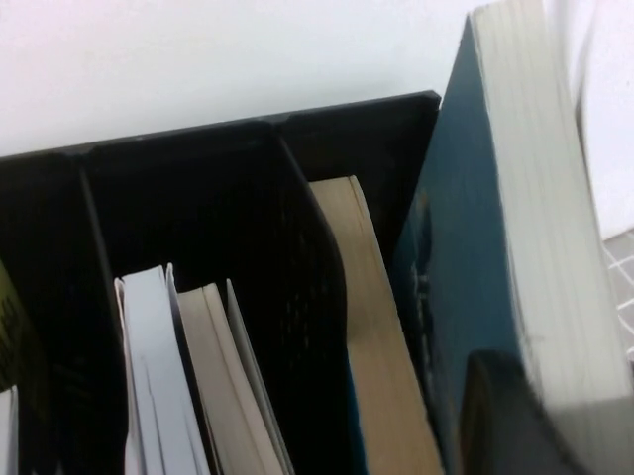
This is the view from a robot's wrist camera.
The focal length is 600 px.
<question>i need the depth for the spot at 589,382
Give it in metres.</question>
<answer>Depth: 0.100 metres.</answer>
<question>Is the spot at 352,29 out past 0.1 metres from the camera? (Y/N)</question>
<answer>Y</answer>
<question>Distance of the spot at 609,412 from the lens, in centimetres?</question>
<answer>I'd estimate 10.0 centimetres.</answer>
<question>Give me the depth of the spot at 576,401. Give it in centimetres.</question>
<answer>9.9 centimetres or so.</answer>
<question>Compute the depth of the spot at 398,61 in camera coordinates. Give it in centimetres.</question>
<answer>I'd estimate 36.2 centimetres.</answer>
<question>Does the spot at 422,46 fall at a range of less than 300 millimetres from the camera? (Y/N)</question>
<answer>N</answer>
